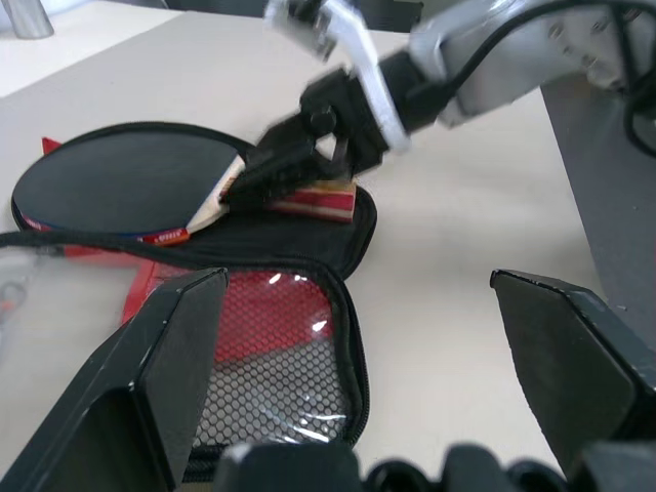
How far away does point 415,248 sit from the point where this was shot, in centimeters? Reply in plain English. Point 415,248 lies at roughly 28.3 cm from the camera.
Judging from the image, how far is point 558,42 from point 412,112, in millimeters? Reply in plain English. Measured point to point, point 558,42 and point 412,112 are 82 mm apart.
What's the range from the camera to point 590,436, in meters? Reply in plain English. The estimated depth of point 590,436 from the camera is 0.066 m.
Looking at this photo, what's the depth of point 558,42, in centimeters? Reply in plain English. The z-distance from the camera to point 558,42 is 21.2 cm.
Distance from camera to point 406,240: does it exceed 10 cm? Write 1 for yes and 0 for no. 1
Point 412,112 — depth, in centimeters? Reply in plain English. Looking through the camera, point 412,112 is about 24.4 cm away.
